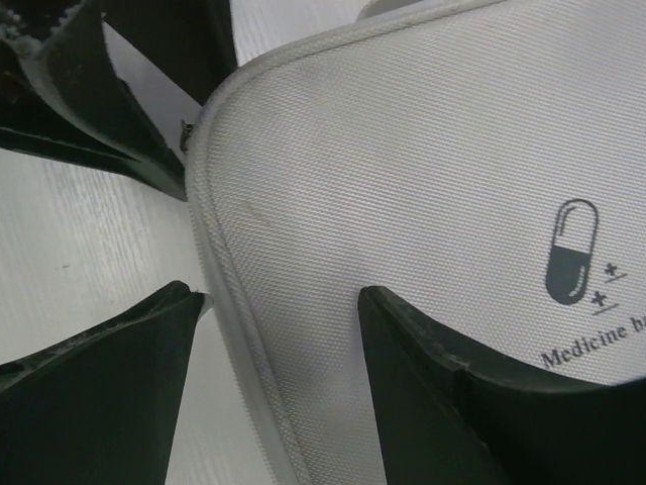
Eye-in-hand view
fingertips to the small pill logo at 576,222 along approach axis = 2.7 cm.
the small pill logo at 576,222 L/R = Right.
